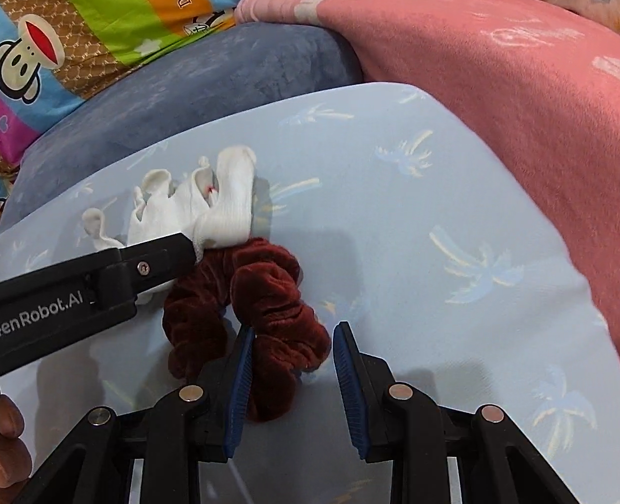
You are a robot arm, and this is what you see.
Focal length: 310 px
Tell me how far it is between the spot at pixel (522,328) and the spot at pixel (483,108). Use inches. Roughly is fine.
approx. 10 inches
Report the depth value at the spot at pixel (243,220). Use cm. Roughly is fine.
approx. 14 centimetres
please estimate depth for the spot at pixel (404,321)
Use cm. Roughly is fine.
approx. 12 centimetres
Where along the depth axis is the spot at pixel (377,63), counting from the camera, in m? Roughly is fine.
approx. 0.40 metres
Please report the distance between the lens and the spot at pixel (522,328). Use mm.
approx. 109 millimetres
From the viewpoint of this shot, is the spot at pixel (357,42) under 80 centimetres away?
yes
